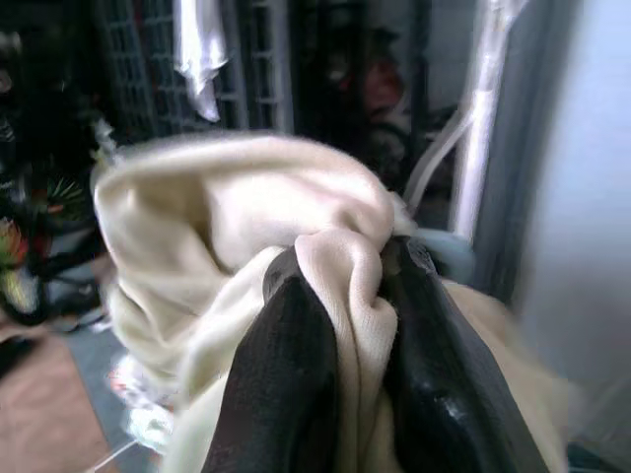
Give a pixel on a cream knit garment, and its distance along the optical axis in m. 247,207, 0.101 metres
